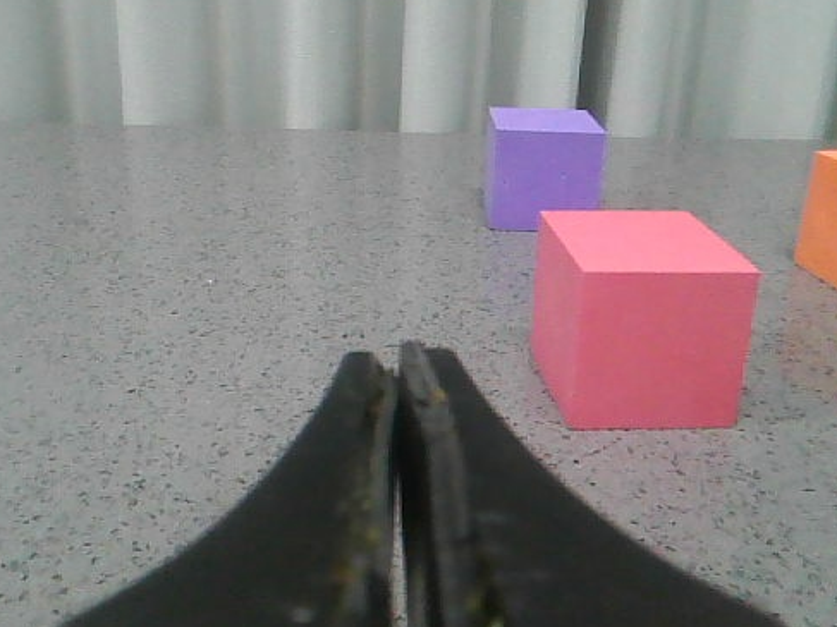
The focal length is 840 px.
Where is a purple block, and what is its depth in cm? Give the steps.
Pixel: (543, 153)
Edges: (487, 169), (602, 169)
Span in pixels = 602 - 487 = 115 px
Physical span ≈ 6.4 cm
Distance = focal length · physical span / span in pixels = 840 · 6.4 / 115 = 46.7 cm
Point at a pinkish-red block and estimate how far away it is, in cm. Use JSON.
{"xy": [643, 294], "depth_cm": 28.0}
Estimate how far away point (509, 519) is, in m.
0.071
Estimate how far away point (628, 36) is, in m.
0.696
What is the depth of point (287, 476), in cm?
8.1
